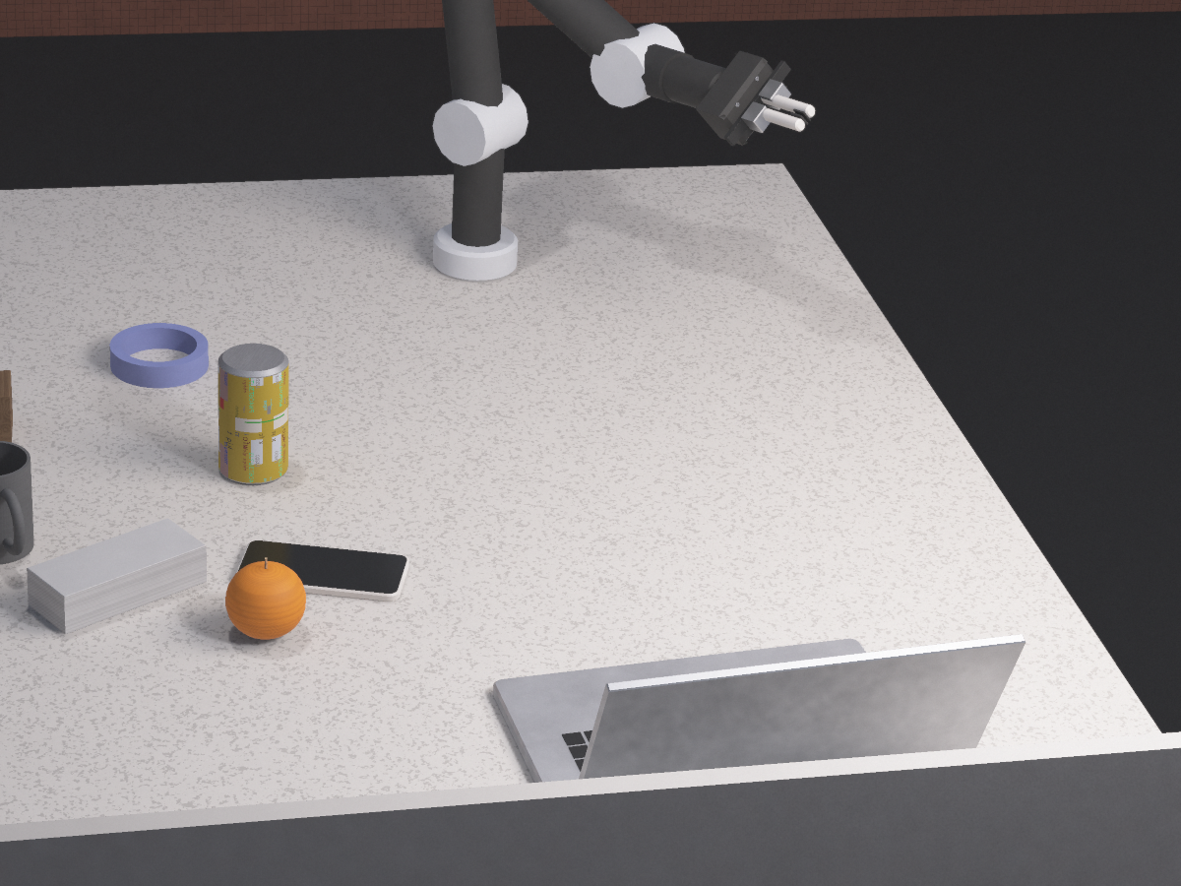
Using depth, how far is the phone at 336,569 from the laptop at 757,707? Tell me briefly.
That's roughly 56 centimeters.
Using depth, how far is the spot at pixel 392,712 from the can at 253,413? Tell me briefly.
That's roughly 41 centimeters.
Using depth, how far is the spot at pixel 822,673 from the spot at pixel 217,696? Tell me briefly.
That's roughly 56 centimeters.
